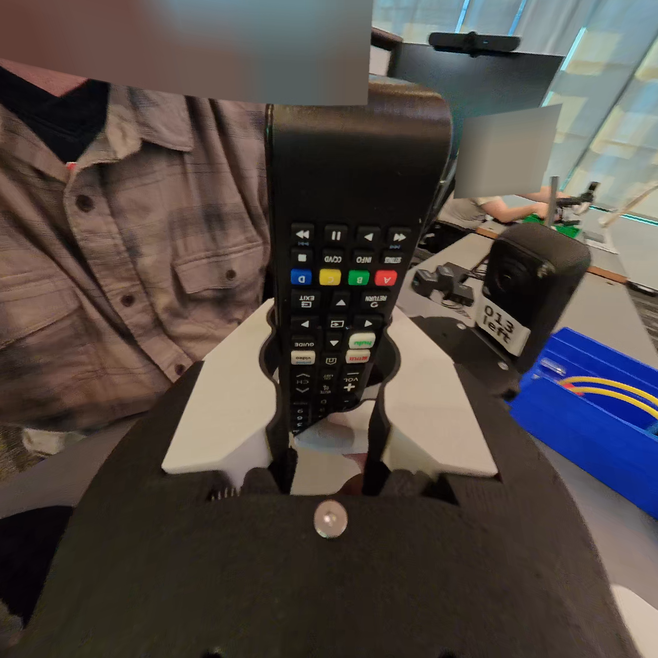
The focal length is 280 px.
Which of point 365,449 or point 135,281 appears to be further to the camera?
point 135,281

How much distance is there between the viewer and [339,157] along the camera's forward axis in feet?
0.217

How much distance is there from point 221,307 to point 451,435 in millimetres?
349

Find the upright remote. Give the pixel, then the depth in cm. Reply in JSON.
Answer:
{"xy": [356, 220], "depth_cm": 7.7}

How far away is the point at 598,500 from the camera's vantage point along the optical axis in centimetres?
35.4

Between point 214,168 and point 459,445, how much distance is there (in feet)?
1.053

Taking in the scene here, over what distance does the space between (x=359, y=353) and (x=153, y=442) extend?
0.247 feet

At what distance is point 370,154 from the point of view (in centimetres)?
6.7

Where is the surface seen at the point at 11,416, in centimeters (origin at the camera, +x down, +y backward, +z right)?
(7.8, -24.6, -28.3)

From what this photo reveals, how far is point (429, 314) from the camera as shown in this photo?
0.678m

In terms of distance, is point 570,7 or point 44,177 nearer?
point 44,177

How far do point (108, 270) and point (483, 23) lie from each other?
5.624m

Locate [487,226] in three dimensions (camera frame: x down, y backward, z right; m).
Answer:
(-0.648, -1.736, 0.997)

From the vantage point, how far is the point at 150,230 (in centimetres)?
25.5

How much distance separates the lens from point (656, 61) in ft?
9.748

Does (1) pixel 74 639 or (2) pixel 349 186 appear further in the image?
(2) pixel 349 186

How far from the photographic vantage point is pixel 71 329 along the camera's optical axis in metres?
0.236

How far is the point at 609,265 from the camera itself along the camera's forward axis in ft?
4.785
